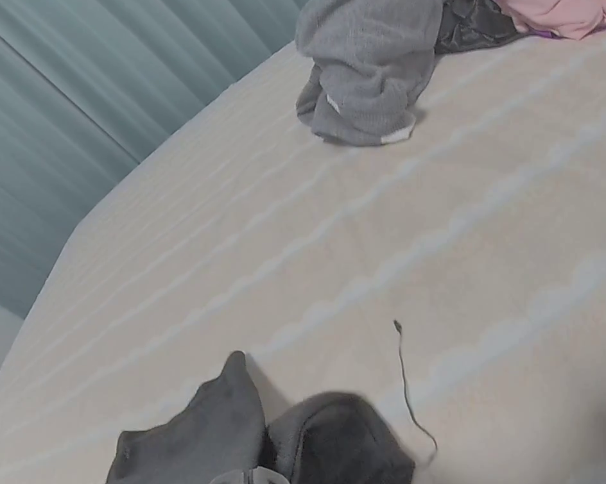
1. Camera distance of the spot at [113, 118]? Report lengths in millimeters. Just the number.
1352
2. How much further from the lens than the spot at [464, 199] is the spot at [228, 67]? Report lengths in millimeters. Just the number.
1133
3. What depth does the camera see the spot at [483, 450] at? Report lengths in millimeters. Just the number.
117
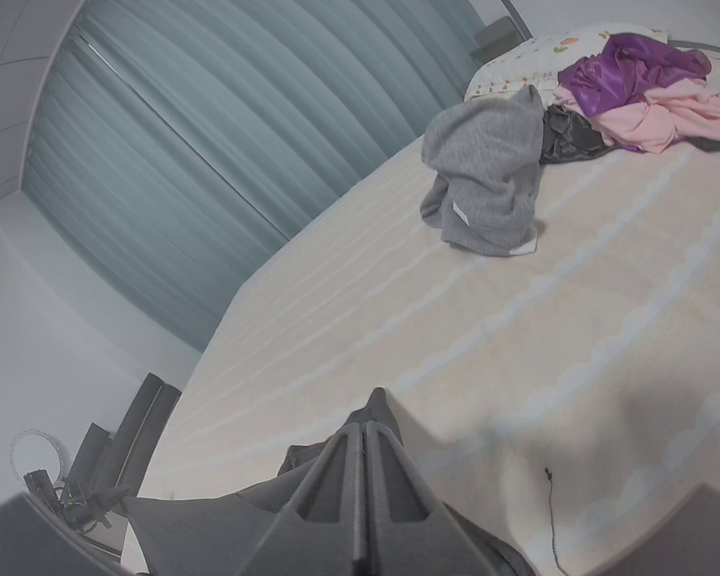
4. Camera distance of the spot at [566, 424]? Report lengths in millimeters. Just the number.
106
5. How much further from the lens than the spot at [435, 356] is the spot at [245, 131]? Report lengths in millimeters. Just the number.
962
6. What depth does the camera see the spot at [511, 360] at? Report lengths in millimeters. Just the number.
158
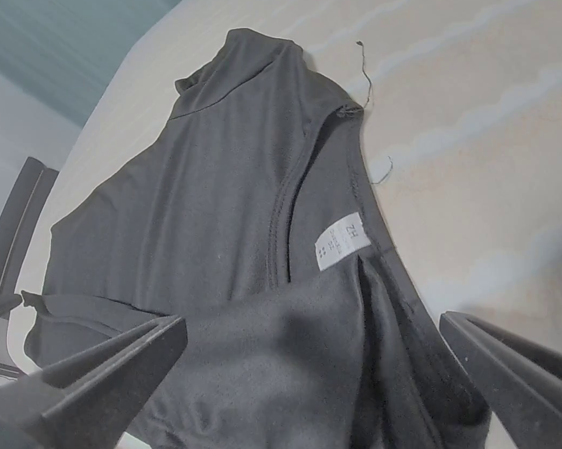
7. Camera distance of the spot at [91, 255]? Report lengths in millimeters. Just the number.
339
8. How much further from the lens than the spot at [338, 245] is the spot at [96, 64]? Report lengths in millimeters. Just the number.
1449
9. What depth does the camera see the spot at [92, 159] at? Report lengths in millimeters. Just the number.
559
